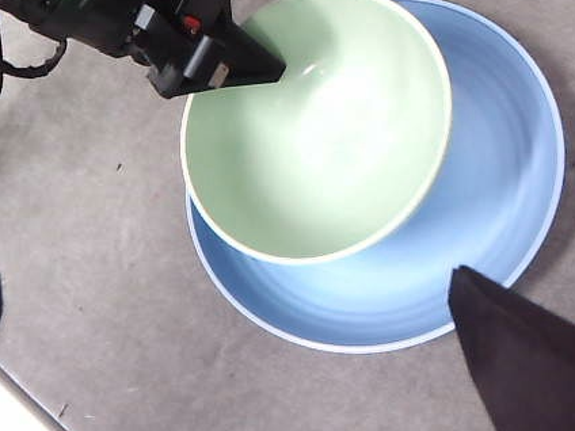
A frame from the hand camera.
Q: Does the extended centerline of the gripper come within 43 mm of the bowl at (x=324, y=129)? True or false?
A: False.
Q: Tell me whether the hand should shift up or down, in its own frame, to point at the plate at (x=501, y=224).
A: It's down.
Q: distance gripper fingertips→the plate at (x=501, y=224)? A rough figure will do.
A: It measures 216 mm.
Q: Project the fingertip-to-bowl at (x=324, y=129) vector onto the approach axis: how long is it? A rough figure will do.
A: Approx. 213 mm.
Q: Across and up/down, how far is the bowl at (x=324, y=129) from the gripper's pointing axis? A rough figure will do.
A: It's 55 mm to the right and 45 mm down in the gripper's frame.
